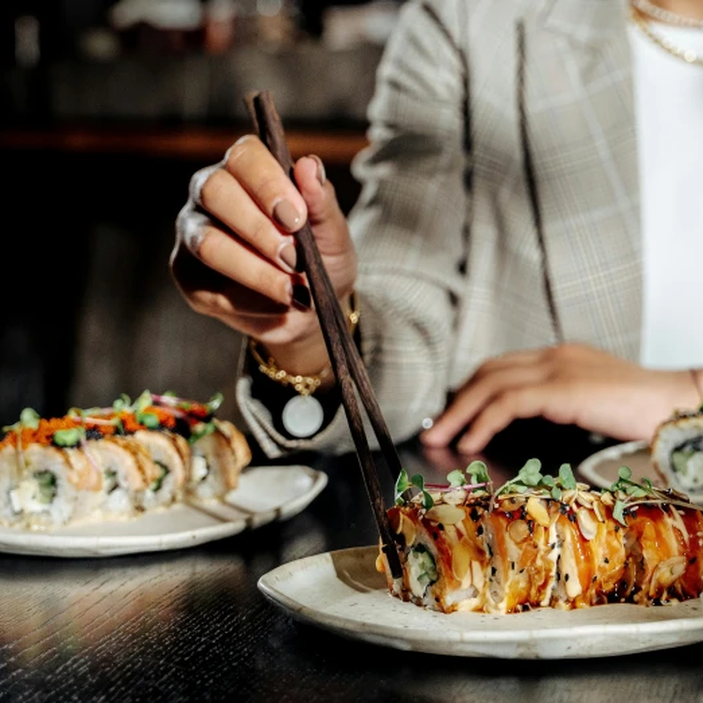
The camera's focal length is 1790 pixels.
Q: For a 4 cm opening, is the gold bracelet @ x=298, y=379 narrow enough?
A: No.
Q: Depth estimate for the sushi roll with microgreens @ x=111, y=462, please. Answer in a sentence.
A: The depth is 94.3 cm.
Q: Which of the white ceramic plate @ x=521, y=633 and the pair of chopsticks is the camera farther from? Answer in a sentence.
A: I'd go with the pair of chopsticks.
